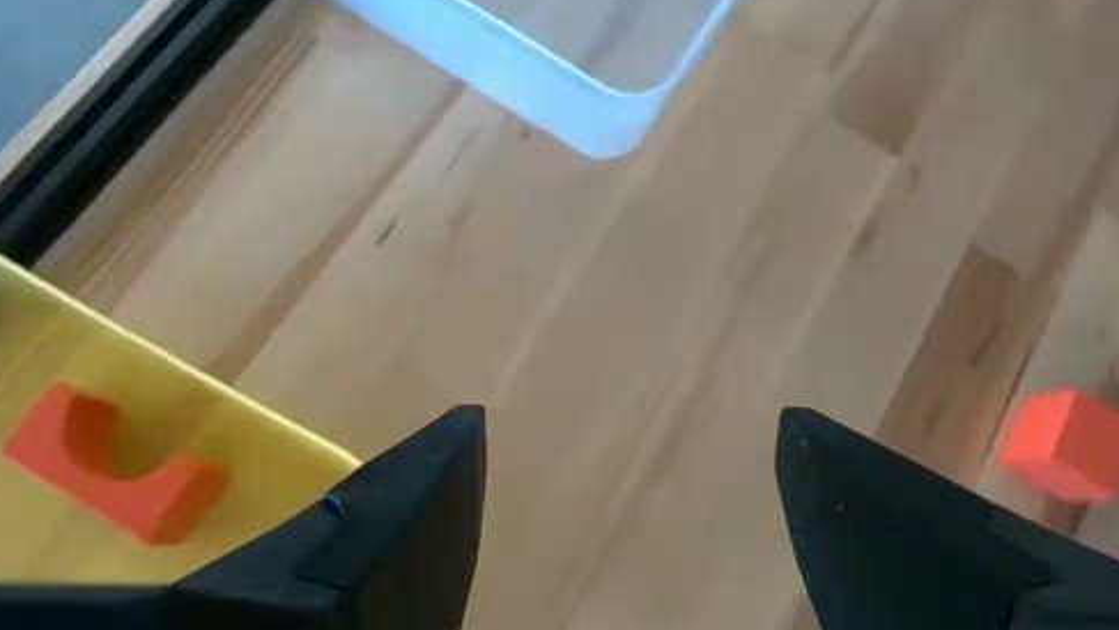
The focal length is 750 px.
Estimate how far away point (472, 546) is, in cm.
9.5
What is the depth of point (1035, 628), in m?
0.059
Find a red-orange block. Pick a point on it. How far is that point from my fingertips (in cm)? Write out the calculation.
Where the fingertips would meet: at (646, 445), depth ~ 11.0 cm
Red-orange block: at (1074, 438), depth ~ 27.5 cm
Ahead = object depth - fingertip depth = 27.5 - 11.0 = 16.5 cm
Right of the fingertips ~ 17.5 cm
Down from the fingertips ~ 2.7 cm
Distance = sqrt(ahead**2 + right**2 + down**2) = sqrt(16.5**2 + 17.5**2 + 2.7**2) = 24.2 cm
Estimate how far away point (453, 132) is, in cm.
32.2
